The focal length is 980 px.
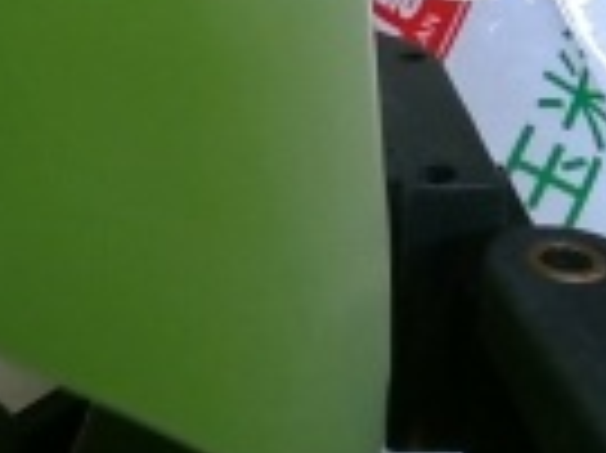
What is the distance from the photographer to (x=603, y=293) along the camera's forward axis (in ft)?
0.246

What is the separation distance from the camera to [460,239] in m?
0.085

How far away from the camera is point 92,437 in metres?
0.064

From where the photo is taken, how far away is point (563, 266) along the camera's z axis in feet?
0.265

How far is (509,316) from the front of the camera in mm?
73

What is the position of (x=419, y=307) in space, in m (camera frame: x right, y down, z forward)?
(0.010, 0.007, 0.085)

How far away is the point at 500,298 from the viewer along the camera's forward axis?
0.075 m

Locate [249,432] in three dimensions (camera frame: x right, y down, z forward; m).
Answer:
(-0.004, 0.013, 0.064)

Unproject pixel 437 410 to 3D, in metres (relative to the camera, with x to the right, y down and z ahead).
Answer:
(0.011, 0.016, 0.086)

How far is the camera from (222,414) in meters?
0.064

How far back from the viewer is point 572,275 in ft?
0.253

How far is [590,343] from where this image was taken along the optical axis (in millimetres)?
69
